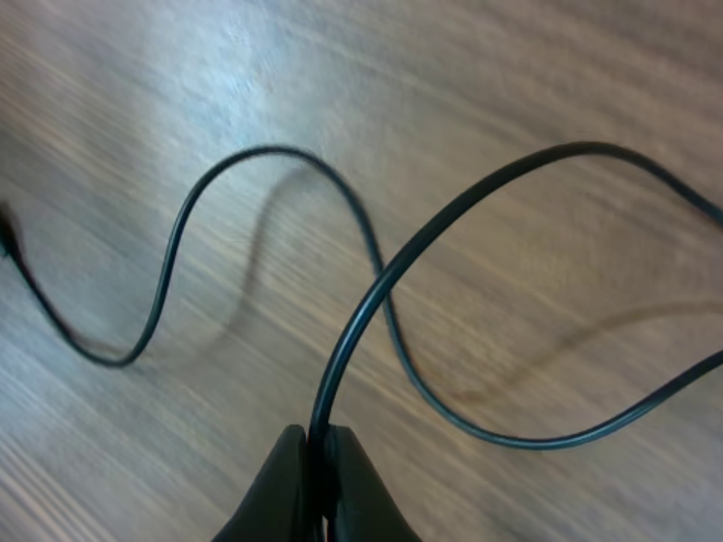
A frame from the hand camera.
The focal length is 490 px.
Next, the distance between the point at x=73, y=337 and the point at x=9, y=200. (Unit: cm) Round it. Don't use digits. Seven centimetres
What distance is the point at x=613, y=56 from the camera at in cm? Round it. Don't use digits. Eighteen centimetres
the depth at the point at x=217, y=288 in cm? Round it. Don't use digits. Twenty centimetres
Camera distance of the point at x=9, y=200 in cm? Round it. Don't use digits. Twenty-two centimetres
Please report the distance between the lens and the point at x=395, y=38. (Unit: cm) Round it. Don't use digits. Nineteen centimetres
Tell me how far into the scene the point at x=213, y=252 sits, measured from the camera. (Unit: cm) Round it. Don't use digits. Twenty centimetres
